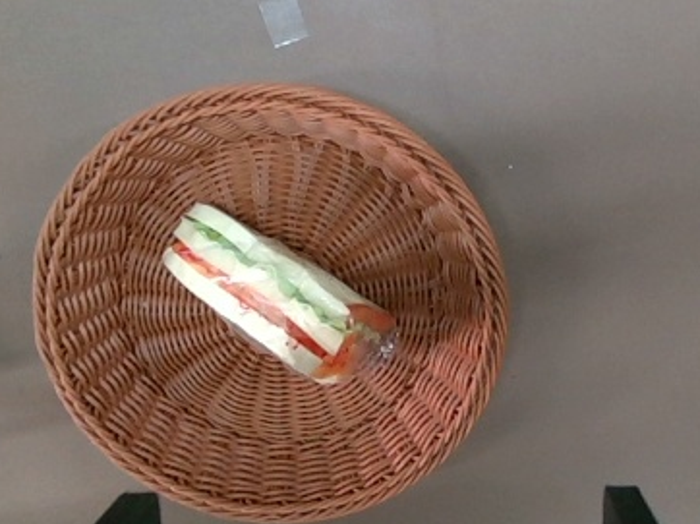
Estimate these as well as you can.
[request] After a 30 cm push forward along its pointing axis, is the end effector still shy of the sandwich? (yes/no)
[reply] no
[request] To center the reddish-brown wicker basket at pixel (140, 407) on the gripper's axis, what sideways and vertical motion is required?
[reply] Go 18.7 cm left and 12.9 cm down.
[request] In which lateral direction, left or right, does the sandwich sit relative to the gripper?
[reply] Left, no doubt.
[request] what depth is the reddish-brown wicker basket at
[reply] Depth: 51.2 cm.
